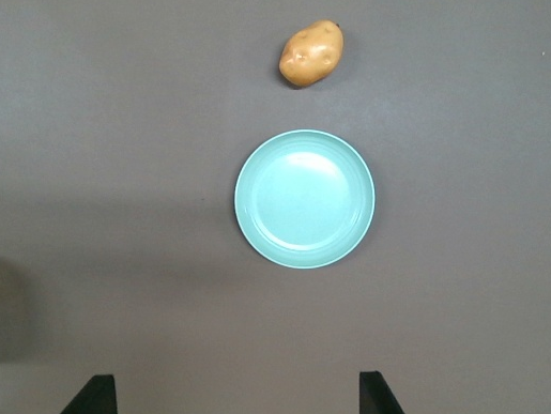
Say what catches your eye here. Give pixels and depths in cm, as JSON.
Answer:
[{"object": "pale green plate", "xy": [304, 198], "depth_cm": 59.6}, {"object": "potato", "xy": [310, 54], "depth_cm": 53.0}]

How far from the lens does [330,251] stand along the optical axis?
60.0 cm

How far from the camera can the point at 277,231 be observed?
0.602 metres

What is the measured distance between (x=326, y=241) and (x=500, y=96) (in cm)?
31.5

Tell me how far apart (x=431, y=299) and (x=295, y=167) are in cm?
28.9

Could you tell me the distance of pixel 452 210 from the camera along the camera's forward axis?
607 millimetres

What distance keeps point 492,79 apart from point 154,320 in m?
0.607

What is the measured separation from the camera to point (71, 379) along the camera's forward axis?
2.116 feet

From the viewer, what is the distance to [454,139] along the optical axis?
23.39 inches

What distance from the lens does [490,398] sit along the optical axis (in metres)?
0.646

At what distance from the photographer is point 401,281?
0.621 meters

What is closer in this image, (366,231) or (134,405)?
(366,231)

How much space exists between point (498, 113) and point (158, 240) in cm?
52.2

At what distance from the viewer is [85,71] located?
58.5cm

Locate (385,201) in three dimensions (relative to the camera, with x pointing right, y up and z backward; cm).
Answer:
(16.0, 0.7, -60.5)

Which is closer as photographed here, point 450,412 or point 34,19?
point 34,19

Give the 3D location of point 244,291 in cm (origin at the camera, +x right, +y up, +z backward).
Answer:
(-4.8, -13.0, -62.5)

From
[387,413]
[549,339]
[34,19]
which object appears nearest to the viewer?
[387,413]
